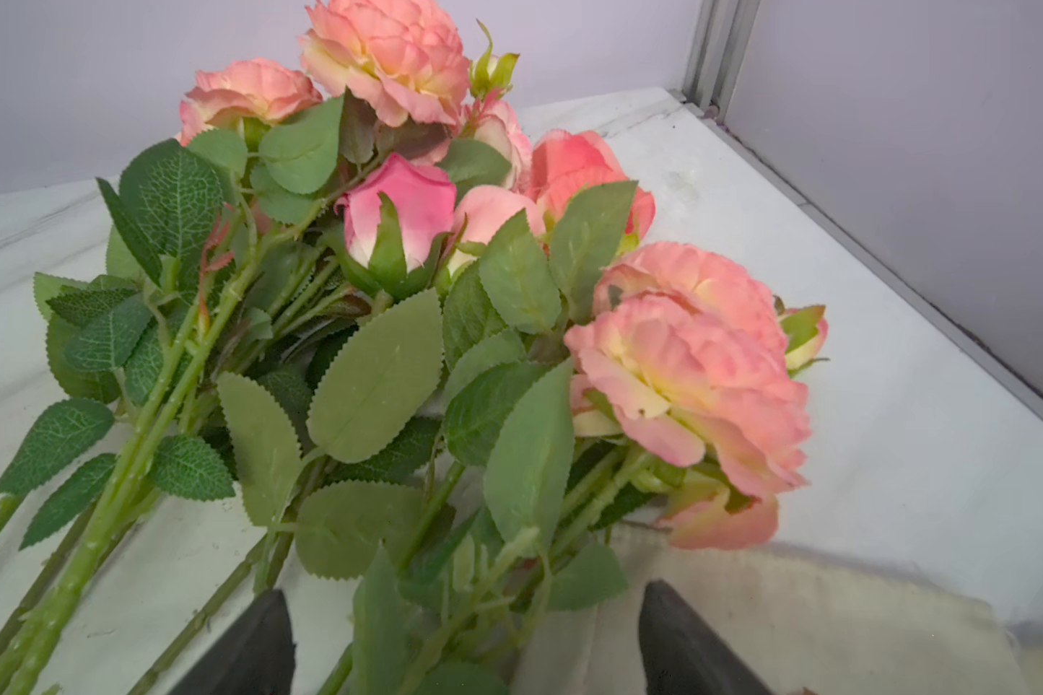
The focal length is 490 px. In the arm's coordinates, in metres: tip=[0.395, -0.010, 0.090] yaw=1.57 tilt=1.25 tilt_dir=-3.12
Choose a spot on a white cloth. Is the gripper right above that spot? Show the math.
White cloth: at (748, 634)
Spot straight below the gripper: (470, 664)
Gap right in the image ≈ 0.082 m
Gap up in the image ≈ 0.013 m
Image right, in the arm's axes = (cos(yaw), sin(yaw)) = (cos(1.57), sin(1.57)) = (0.001, 1.000)
Image up, in the arm's axes = (-sin(yaw), cos(yaw)) = (-1.000, 0.001)
Move = gap right × image right + gap up × image up = 0.082 × (0.001, 1.000) + 0.013 × (-1.000, 0.001) = (-0.013, 0.082) m
Goal = tip + move = (0.395, -0.010) + (-0.013, 0.082) = (0.382, 0.072) m
Distance to move = √((-0.013)² + 0.082²) = 0.083 m
Lined up (within 0.02 m)? 0.083 ≥ 0.02, so no
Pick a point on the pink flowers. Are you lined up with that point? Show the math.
Pink flowers: at (688, 379)
Spot straight below the gripper: (470, 664)
Gap right in the image ≈ 0.062 m
Gap up in the image ≈ 0.054 m
Image right, in the arm's axes = (cos(yaw), sin(yaw)) = (cos(1.57), sin(1.57)) = (0.001, 1.000)
Image up, in the arm's axes = (-sin(yaw), cos(yaw)) = (-1.000, 0.001)
Move = gap right × image right + gap up × image up = 0.062 × (0.001, 1.000) + 0.054 × (-1.000, 0.001) = (-0.054, 0.062) m
Goal = tip + move = (0.395, -0.010) + (-0.054, 0.062) = (0.341, 0.052) m
Distance to move = √((-0.054)² + 0.062²) = 0.082 m
Lined up (within 0.02 m)? 0.082 ≥ 0.02, so no
